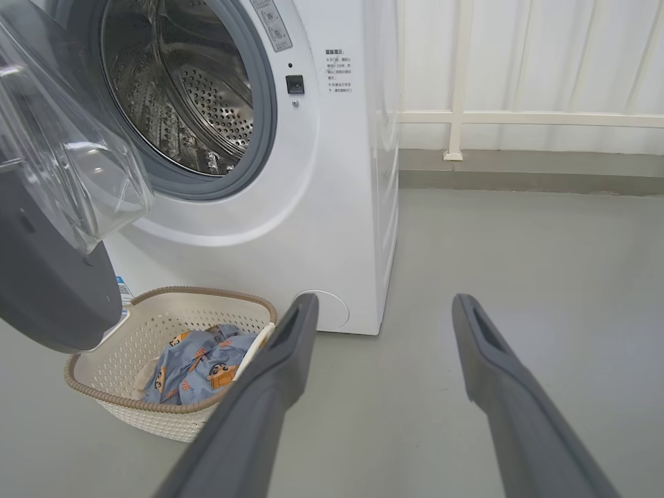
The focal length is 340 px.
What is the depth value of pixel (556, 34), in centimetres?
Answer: The depth is 95.8 centimetres.
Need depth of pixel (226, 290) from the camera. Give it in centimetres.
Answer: About 65.0 centimetres from the camera.
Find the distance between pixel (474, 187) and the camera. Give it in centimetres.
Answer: Around 115.3 centimetres.
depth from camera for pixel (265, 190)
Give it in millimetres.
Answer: Close to 524 millimetres.
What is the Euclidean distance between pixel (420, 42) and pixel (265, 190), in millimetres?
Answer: My estimate is 883 millimetres.
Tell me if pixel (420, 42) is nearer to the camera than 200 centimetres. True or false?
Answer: true
